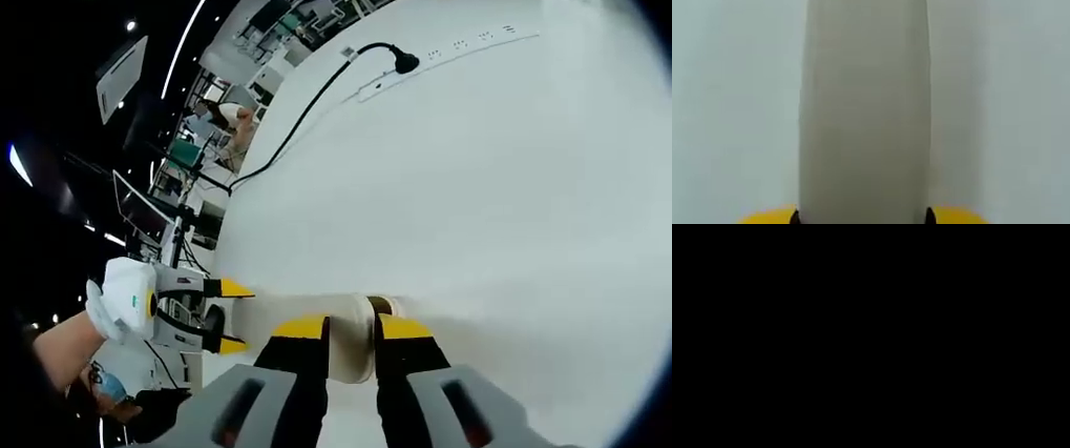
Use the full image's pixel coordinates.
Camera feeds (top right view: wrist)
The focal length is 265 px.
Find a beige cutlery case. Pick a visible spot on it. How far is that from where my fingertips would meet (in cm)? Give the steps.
Where the fingertips would meet: pixel (867, 191), depth ≈ 12.4 cm
Beige cutlery case: pixel (862, 61), depth ≈ 10.4 cm
Forward = object depth − fingertip depth = 10.4 − 12.4 = -2.0 cm
Right of the fingertips ≈ -0.1 cm
Down from the fingertips ≈ -6.1 cm
Straight-line distance = √(forward² + right² + down²) = √((-2.0)² + (-0.1)² + (-6.1)²) = 6.4 cm
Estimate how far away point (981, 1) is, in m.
0.160
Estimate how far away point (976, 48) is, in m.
0.153
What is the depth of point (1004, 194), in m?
0.132
